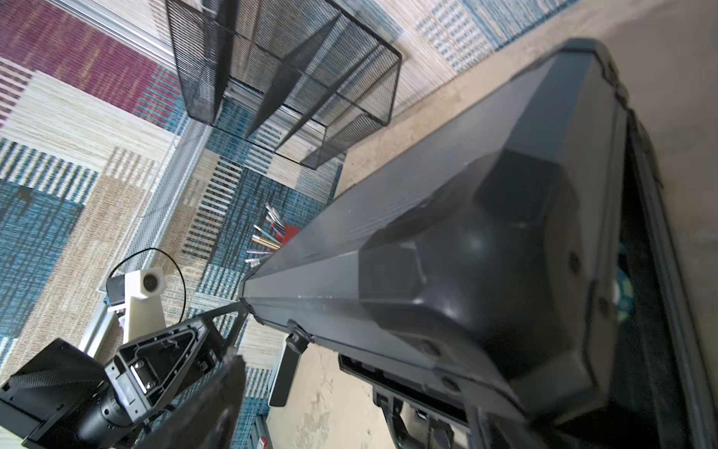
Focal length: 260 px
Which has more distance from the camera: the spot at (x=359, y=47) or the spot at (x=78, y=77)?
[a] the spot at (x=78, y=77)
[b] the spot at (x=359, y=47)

[a] the spot at (x=78, y=77)

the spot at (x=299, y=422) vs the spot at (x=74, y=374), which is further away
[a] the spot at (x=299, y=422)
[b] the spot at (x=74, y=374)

[a] the spot at (x=299, y=422)

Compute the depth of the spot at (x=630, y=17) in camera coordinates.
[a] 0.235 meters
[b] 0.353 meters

[a] 0.235 meters

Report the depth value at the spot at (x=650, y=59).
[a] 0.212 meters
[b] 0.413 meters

[a] 0.212 meters

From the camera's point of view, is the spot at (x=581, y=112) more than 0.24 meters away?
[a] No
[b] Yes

[a] No

